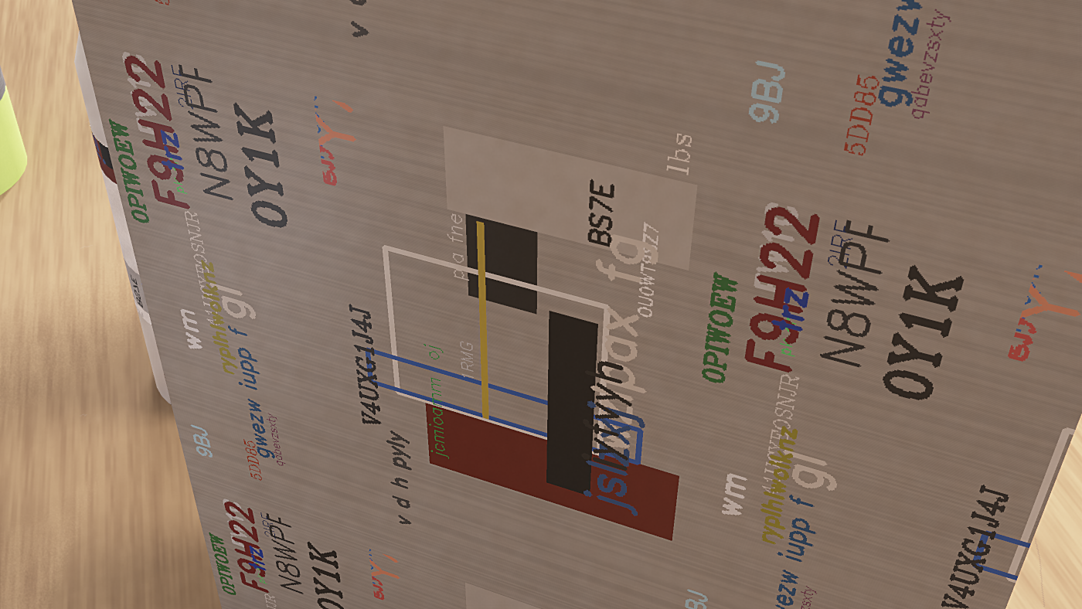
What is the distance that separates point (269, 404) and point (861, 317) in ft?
0.500

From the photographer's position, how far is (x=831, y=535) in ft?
0.859

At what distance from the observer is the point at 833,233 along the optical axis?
21.8 centimetres

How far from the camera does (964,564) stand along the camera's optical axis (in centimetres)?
25.2

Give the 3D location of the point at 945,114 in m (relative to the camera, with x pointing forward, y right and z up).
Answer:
(0.197, 0.063, 0.030)

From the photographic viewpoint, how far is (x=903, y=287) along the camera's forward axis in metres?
0.219

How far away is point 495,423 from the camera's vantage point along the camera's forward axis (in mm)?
282

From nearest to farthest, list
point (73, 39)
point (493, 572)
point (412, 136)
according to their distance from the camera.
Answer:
1. point (412, 136)
2. point (493, 572)
3. point (73, 39)

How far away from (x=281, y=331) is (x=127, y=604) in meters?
0.165

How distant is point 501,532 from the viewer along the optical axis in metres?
0.305

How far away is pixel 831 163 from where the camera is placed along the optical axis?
8.26 inches

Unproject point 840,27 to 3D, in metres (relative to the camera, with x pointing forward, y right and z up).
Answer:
(0.195, 0.046, 0.043)

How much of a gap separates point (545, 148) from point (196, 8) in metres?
0.074

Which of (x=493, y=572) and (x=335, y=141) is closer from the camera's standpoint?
(x=335, y=141)

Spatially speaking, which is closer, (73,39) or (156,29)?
(156,29)

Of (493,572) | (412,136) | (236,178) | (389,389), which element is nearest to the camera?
(412,136)

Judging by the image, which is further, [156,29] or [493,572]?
[493,572]

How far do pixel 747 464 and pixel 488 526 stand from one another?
7.5 cm

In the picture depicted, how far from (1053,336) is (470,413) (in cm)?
12.6

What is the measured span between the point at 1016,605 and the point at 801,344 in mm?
225

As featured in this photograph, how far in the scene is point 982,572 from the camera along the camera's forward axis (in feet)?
0.824

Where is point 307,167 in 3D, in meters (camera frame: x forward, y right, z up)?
(0.258, -0.048, 0.028)

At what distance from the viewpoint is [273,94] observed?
25.0 centimetres
